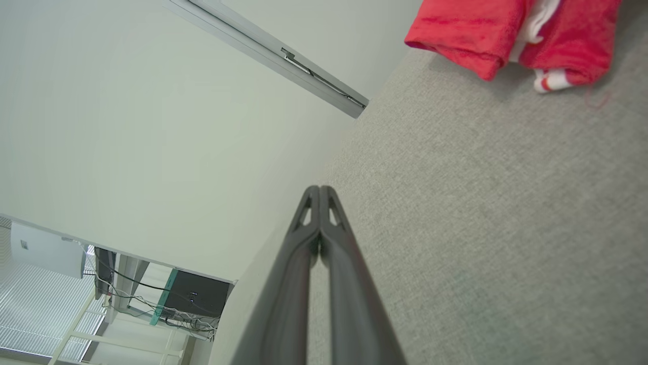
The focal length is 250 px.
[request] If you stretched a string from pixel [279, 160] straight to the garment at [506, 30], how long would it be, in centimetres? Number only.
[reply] 67.8
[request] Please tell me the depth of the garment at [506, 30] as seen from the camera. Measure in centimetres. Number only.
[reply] 13.1
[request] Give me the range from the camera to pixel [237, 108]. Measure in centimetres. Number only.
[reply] 66.4
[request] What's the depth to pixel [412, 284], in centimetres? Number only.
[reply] 16.5
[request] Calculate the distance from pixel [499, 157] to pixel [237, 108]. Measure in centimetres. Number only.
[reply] 64.2
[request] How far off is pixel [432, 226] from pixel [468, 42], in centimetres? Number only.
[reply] 12.7
